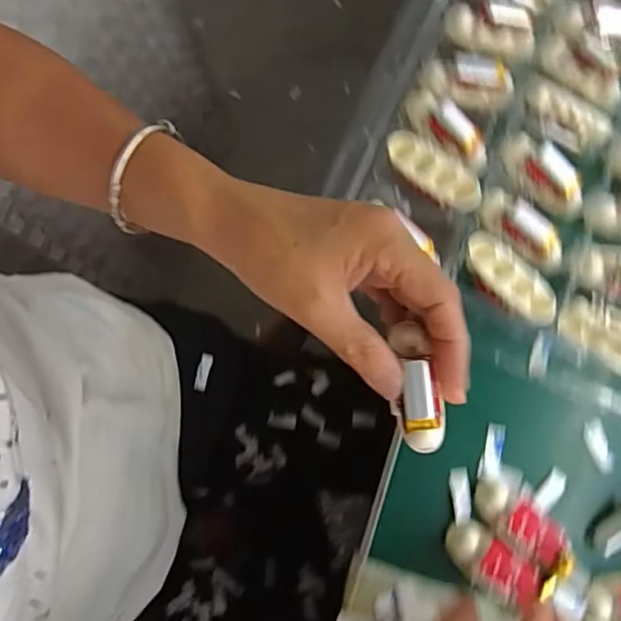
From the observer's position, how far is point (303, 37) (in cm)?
120.0

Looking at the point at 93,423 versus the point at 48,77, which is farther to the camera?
the point at 93,423

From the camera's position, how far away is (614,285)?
1.235 ft

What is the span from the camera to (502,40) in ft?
1.339

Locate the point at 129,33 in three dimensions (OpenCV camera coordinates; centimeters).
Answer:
(-26.1, -39.7, 83.7)

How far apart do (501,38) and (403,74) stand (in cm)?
8.7

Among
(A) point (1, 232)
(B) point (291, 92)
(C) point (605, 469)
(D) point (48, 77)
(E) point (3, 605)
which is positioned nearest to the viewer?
(E) point (3, 605)

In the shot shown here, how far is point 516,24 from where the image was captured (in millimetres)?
401

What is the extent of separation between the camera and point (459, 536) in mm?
346

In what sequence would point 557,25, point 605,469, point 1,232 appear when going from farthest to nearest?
point 1,232 → point 557,25 → point 605,469

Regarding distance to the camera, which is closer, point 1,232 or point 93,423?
point 93,423

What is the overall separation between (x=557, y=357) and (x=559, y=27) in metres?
0.238

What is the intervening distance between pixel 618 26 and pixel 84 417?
1.496ft

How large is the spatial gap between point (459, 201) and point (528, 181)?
0.191 ft

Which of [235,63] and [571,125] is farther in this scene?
[235,63]

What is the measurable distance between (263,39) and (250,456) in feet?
3.154

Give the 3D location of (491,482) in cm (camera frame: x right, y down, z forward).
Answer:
(11.0, 10.5, 35.4)

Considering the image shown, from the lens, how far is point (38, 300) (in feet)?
1.321

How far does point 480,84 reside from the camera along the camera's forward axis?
0.391 m

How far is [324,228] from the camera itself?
0.265m

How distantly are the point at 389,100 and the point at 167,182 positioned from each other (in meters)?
0.164

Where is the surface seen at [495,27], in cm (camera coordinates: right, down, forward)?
(12.9, -19.8, 40.7)

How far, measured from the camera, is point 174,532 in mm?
459
